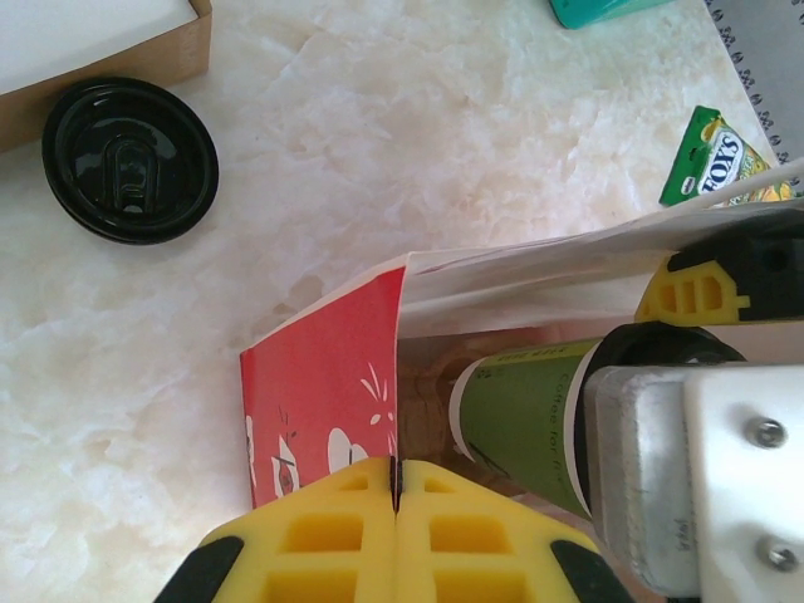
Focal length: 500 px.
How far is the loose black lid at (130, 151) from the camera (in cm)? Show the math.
Real span ≈ 9.1 cm
Endpoints: (130, 78), (130, 243)
Span in the image = 243 − 78 = 165 px
Distance = focal length × real span / span in the image = 500 × 9.1 / 165 = 27.6 cm
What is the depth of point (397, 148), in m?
0.383
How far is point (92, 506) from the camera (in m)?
0.277
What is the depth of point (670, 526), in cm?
8.6
